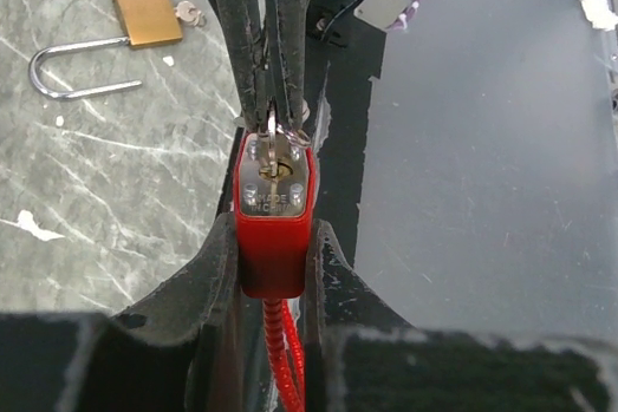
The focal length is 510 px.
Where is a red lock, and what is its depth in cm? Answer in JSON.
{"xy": [275, 171], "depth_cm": 11.9}
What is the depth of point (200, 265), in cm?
10.4
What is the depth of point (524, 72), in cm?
65.5
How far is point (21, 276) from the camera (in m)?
0.338
